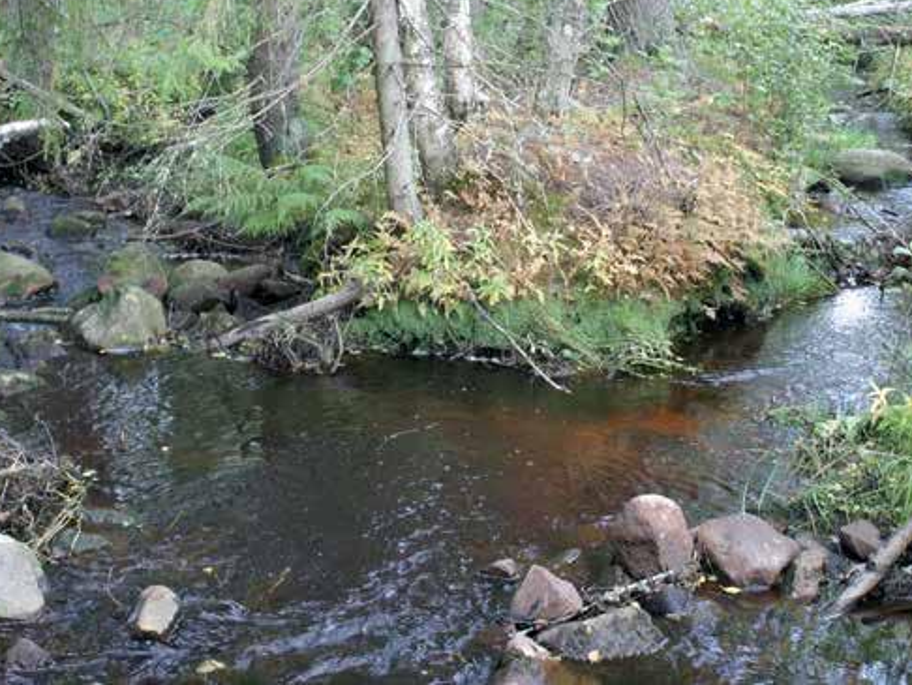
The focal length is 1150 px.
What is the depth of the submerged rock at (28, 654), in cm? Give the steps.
Endpoints: (5, 656), (51, 656)
Real size ≈ 20.8 cm
Apparent size = 51 − 5 = 46 px
Distance from the camera = focal length × real size ÷ apparent size = 1150 × 20.8 ÷ 46 = 520.0 cm
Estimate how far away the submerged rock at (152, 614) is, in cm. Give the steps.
Endpoints: (155, 584), (155, 638)
Real size ≈ 25.5 cm
Apparent size = 638 − 584 = 54 px
Distance from the camera = focal length × real size ÷ apparent size = 1150 × 25.5 ÷ 54 = 543.1 cm
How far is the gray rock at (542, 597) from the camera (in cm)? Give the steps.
Endpoints: (509, 603), (583, 603)
Real size ≈ 35.3 cm
Apparent size = 583 − 509 = 74 px
Distance from the camera = focal length × real size ÷ apparent size = 1150 × 35.3 ÷ 74 = 548.6 cm
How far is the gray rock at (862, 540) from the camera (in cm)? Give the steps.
Endpoints: (838, 538), (882, 538)
Real size ≈ 23.2 cm
Apparent size = 882 − 838 = 44 px
Distance from the camera = focal length × real size ÷ apparent size = 1150 × 23.2 ÷ 44 = 606.4 cm
